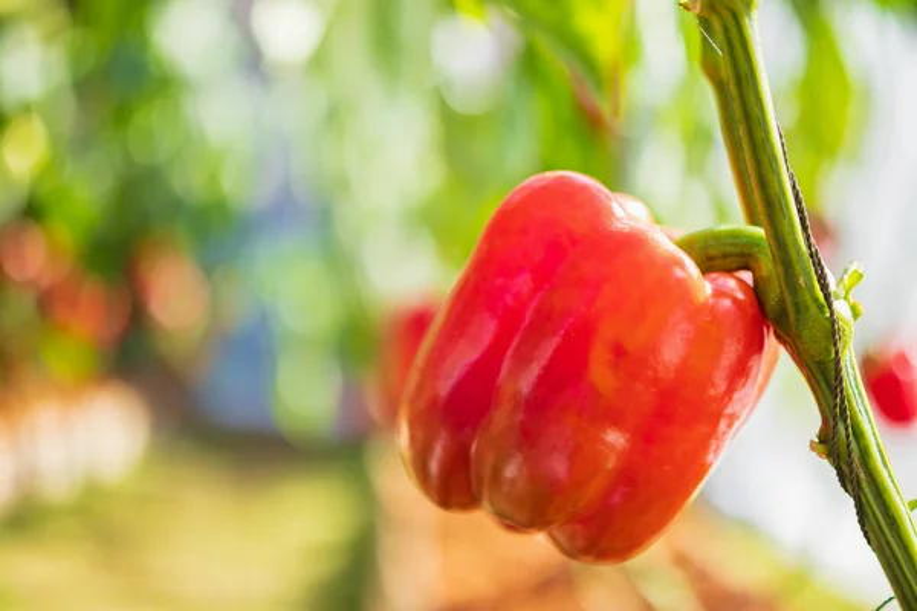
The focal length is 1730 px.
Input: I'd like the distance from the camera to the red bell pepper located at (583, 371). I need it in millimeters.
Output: 445 millimetres
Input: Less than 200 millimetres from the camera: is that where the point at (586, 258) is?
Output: no
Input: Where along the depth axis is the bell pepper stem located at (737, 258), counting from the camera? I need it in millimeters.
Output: 428 millimetres
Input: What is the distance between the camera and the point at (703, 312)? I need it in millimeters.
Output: 434 millimetres
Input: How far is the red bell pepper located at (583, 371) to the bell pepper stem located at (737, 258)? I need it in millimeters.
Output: 50 millimetres
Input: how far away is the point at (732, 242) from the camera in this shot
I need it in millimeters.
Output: 428 millimetres
